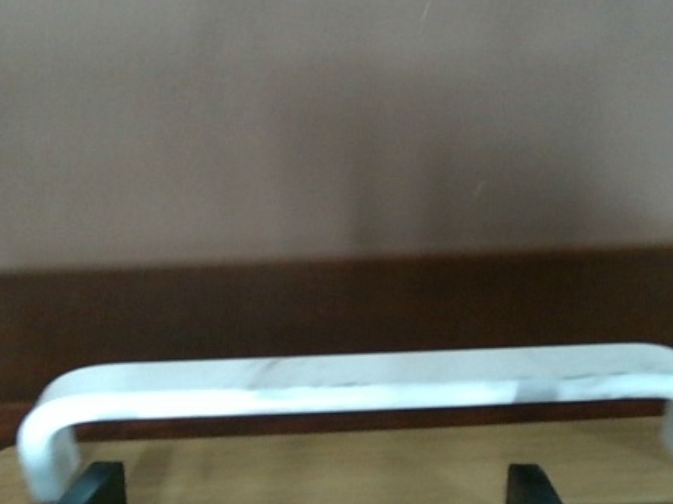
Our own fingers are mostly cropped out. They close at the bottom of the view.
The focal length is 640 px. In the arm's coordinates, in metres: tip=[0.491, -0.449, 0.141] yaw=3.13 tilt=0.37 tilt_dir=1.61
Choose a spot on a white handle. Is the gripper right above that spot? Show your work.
White handle: at (367, 388)
Spot straight below the gripper: (314, 498)
Error right in the picture ≈ 0.014 m
Error up in the picture ≈ 0.037 m
Picture right, in the arm's axes = (cos(yaw), sin(yaw)) = (cos(3.13), sin(3.13)) = (-1.000, 0.012)
Picture up, in the arm's axes = (-sin(yaw), cos(yaw)) = (-0.012, -1.000)
Move = error right × picture right + error up × picture up = 0.014 × (-1.000, 0.012) + 0.037 × (-0.012, -1.000) = (-0.014, -0.037) m
Goal = tip + move = (0.491, -0.449) + (-0.014, -0.037) = (0.477, -0.486) m
Length of the move = √((-0.014)² + (-0.037)²) = 0.040 m
Lined up (within 0.02 m)? 0.040 ≥ 0.02, so no
